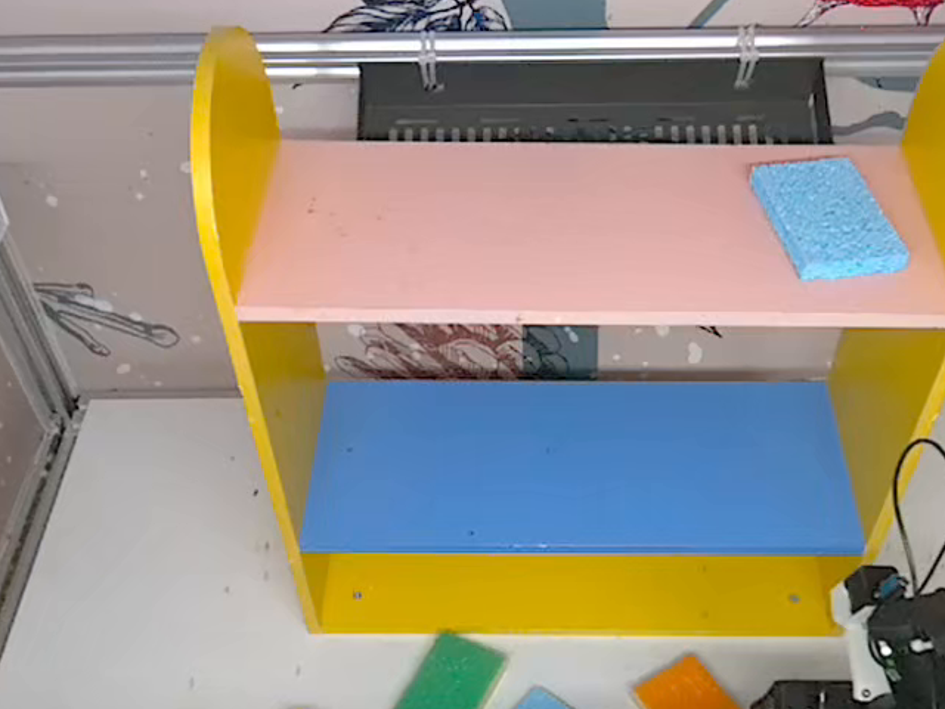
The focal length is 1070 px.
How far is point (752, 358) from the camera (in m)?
1.254
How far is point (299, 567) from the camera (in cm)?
94.8
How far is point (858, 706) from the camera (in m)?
0.736
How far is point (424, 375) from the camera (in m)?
1.267
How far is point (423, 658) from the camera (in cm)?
100.1
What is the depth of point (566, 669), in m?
1.004
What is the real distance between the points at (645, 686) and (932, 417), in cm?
35.4
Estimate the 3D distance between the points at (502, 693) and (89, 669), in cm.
39.3
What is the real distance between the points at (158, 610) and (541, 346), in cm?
50.9
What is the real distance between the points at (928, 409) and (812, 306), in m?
0.133
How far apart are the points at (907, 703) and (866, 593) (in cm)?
11.6
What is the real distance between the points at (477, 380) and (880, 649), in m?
0.716
